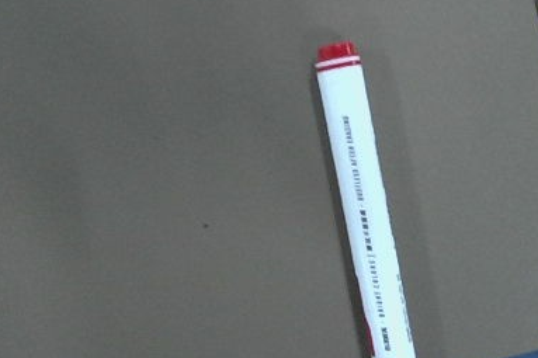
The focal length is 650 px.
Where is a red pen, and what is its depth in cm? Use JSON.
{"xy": [340, 73], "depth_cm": 23.0}
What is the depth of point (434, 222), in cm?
24.6
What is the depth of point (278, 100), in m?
0.24
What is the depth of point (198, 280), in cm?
24.3
